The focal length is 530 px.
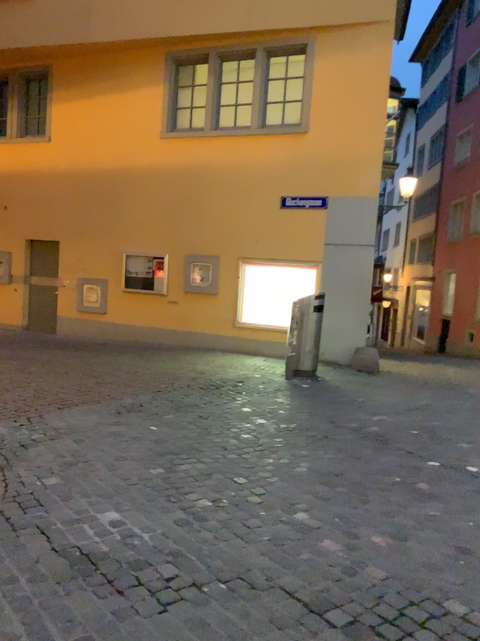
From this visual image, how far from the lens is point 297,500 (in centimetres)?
331

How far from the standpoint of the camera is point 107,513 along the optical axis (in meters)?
2.98

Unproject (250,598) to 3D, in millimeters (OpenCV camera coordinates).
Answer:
(47, 1222, 2271)

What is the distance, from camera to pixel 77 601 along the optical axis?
2178 millimetres

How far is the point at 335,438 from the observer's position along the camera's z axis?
15.4 feet

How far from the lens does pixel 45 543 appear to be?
2.61m

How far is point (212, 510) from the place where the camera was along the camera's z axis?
10.1 ft

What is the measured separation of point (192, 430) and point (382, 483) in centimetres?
174

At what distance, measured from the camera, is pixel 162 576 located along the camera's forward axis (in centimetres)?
239

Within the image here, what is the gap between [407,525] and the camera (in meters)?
3.04

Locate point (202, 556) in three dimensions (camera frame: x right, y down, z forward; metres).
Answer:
(-0.18, 1.18, 2.59)

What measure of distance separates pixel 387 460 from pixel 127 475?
79.5 inches

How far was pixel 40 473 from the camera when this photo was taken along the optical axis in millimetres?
3490

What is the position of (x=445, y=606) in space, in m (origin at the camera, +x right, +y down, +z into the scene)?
(0.89, 1.27, 2.30)
